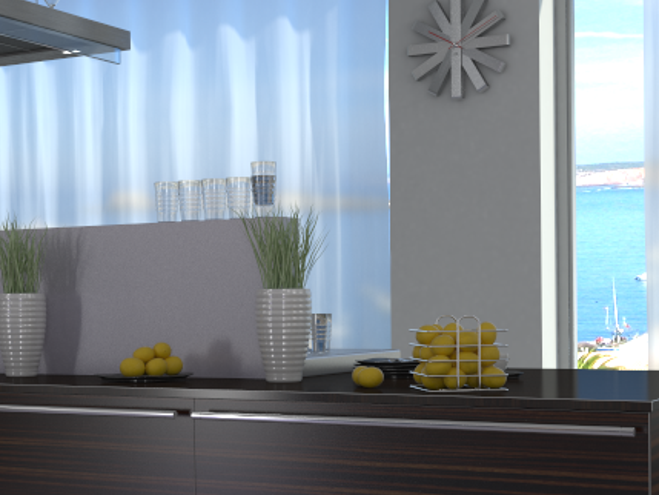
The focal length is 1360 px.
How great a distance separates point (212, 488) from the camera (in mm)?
3278

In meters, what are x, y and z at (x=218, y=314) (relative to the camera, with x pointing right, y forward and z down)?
(-0.31, 3.83, 0.19)

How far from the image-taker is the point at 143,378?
11.7 ft

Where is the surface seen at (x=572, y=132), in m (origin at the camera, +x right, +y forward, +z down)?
(1.14, 6.65, -0.54)

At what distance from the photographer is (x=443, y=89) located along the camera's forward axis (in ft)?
21.8

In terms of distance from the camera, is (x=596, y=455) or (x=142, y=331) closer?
(x=596, y=455)

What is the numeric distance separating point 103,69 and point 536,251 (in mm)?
2692

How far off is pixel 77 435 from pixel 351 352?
3.34 feet

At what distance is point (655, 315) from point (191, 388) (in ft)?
11.3

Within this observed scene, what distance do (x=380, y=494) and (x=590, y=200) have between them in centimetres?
377

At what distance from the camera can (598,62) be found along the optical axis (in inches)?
260

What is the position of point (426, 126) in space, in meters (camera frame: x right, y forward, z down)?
(0.46, 6.67, -0.58)

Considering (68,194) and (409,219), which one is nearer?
(409,219)

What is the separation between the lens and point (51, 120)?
772 cm

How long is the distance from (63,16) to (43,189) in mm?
3124

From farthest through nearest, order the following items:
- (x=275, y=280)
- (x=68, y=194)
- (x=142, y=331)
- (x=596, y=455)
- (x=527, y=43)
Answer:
1. (x=68, y=194)
2. (x=527, y=43)
3. (x=142, y=331)
4. (x=275, y=280)
5. (x=596, y=455)

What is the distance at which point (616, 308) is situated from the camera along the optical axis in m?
6.53

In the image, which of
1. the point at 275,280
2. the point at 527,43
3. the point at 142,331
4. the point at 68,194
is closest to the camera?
the point at 275,280

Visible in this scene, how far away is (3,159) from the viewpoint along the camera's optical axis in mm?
7881

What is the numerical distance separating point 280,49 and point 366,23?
20.6 inches

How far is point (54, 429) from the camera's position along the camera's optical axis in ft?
11.5

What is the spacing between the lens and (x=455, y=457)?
9.89 feet
